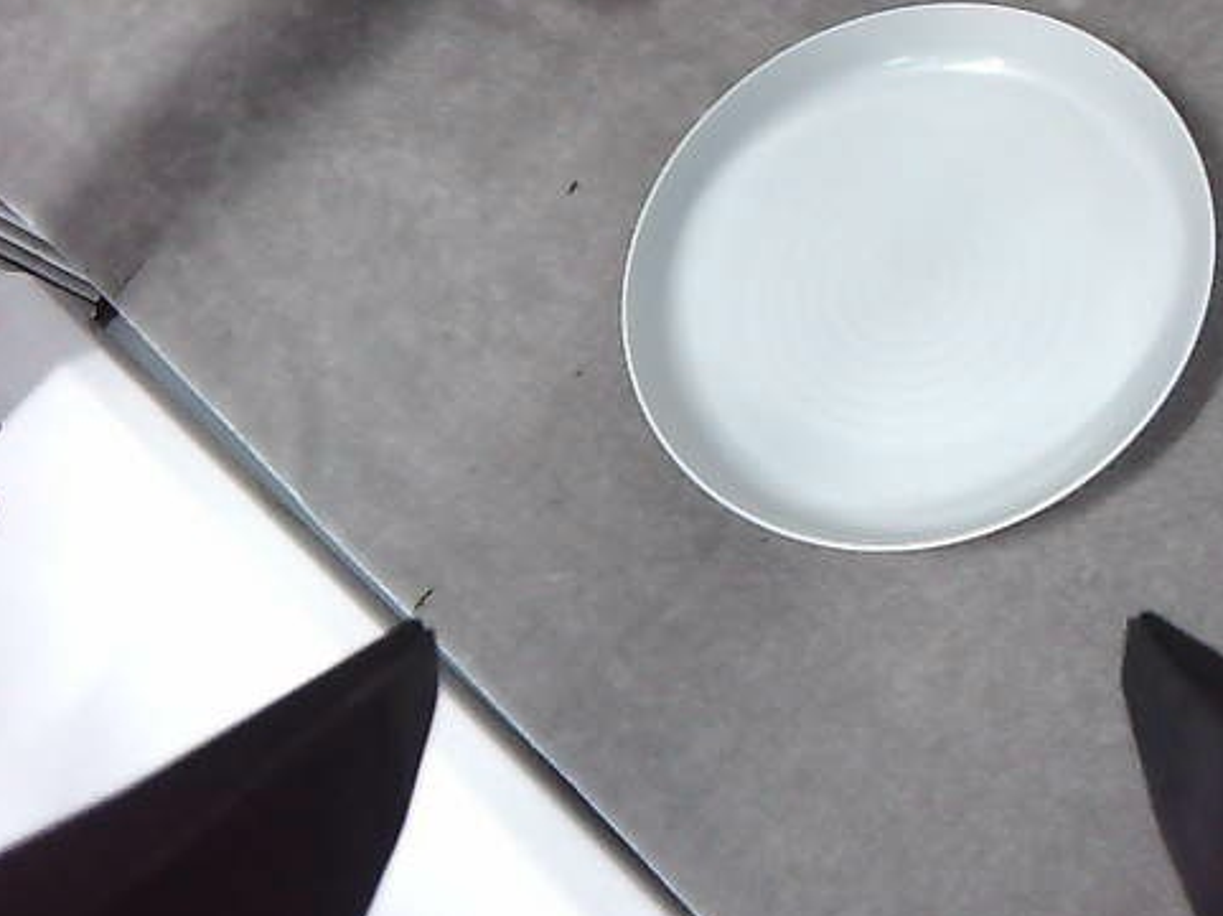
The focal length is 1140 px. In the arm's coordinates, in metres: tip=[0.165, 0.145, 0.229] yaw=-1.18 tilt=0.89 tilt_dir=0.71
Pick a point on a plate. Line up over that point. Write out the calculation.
Plate: pixel (921, 260)
Spot straight below the gripper: (1068, 823)
Offset right in the picture ≈ -0.026 m
Offset up in the picture ≈ 0.168 m
Picture right, in the arm's axes = (cos(yaw), sin(yaw)) = (cos(-1.18), sin(-1.18)) = (0.381, -0.925)
Picture up, in the arm's axes = (-sin(yaw), cos(yaw)) = (0.925, 0.381)
Move = offset right × picture right + offset up × picture up = -0.026 × (0.381, -0.925) + 0.168 × (0.925, 0.381) = (0.145, 0.088) m
Target = tip + move = (0.165, 0.145) + (0.145, 0.088) = (0.310, 0.233) m
Distance to move = √(0.145² + 0.088²) = 0.170 m
Lined up before the move (within 0.02 m)? 0.170 ≥ 0.02, so no
